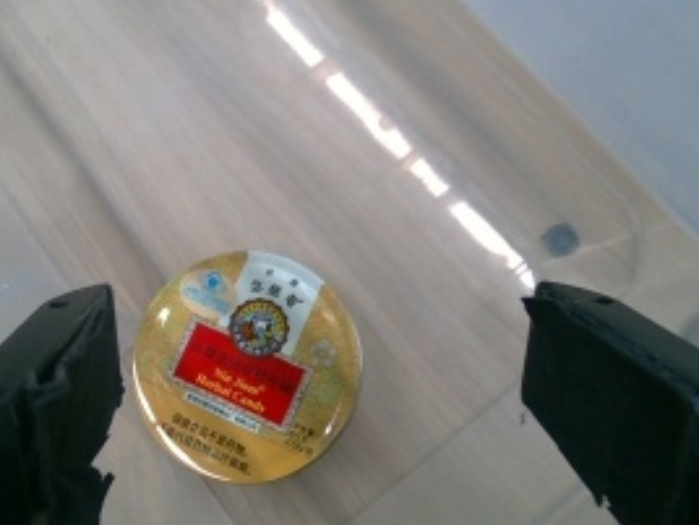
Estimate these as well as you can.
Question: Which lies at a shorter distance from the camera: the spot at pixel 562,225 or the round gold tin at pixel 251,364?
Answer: round gold tin at pixel 251,364

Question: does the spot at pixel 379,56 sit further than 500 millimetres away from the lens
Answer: Nope.

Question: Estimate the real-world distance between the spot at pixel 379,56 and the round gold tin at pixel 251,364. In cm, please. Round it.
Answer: 13

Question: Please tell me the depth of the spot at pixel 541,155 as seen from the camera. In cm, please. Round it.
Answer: 22

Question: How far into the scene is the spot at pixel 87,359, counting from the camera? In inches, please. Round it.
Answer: 3

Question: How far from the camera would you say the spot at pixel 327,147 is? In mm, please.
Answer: 212

